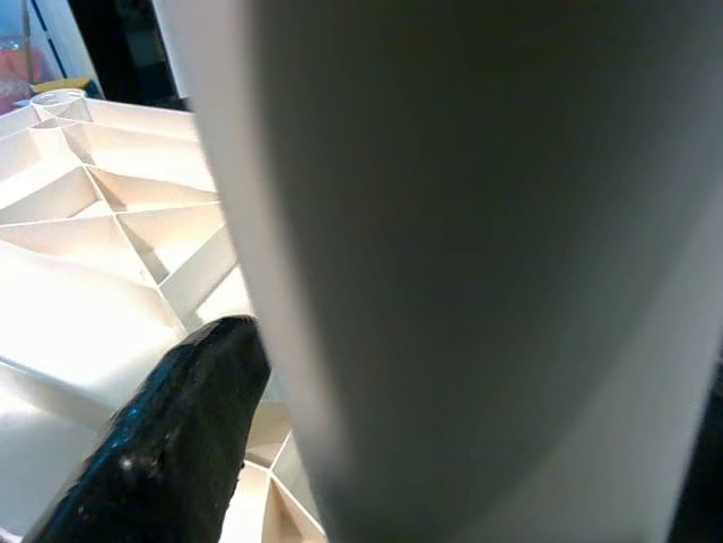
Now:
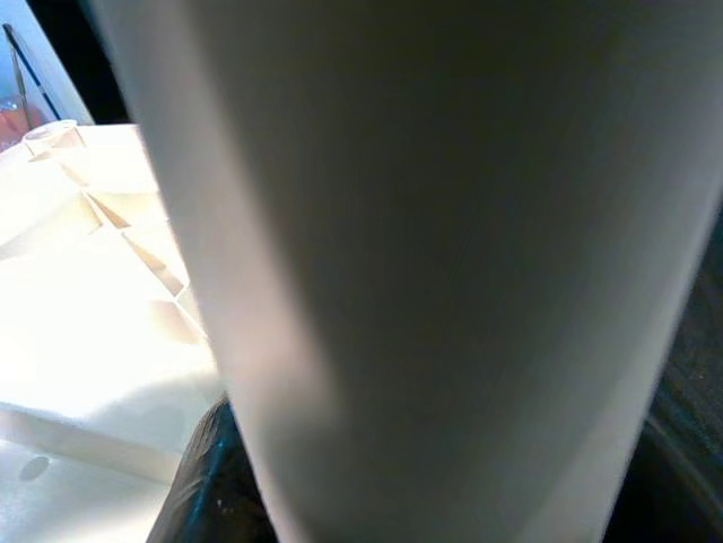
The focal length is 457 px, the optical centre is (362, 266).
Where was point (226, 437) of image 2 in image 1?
on the gripper
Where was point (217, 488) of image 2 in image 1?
on the gripper
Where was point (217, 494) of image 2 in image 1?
on the gripper
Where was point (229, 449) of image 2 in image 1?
on the gripper
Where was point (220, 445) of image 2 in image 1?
on the gripper
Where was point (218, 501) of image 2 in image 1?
on the gripper
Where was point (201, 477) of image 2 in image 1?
on the gripper
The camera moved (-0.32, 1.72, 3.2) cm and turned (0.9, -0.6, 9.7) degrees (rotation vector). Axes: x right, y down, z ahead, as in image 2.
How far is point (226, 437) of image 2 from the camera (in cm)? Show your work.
In image 1: it moves with the camera, so can't triangulate
Estimated depth ≈ 6.6 cm
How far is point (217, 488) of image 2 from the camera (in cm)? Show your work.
In image 1: it moves with the camera, so can't triangulate
Estimated depth ≈ 6.1 cm
